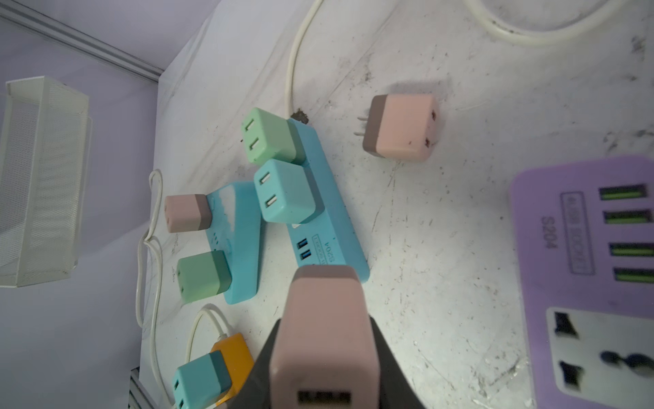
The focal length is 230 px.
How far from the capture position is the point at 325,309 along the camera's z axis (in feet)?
0.227

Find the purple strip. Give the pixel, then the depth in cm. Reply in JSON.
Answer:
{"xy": [566, 219], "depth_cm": 10.5}

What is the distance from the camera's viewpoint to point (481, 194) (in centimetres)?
15.1

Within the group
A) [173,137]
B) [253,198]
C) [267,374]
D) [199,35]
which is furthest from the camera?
[173,137]

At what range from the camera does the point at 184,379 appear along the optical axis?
0.755 feet

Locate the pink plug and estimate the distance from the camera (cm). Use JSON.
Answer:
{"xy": [324, 336], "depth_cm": 6.0}

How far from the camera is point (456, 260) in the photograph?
156 millimetres

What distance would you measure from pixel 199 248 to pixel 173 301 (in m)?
0.140

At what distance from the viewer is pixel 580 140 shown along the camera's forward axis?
0.411 ft

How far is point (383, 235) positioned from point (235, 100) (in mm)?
303

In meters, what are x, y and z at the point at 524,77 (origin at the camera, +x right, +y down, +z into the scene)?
(0.125, -0.070, 0.142)

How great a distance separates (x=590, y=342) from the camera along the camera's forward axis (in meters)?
0.097

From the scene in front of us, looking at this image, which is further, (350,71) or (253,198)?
(253,198)

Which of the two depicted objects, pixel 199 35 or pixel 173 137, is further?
pixel 173 137

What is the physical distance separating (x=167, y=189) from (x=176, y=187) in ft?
0.186

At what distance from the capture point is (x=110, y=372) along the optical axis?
1.789ft

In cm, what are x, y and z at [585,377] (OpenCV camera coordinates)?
(11.1, 7.1, 9.7)

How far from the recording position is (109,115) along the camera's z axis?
565 mm
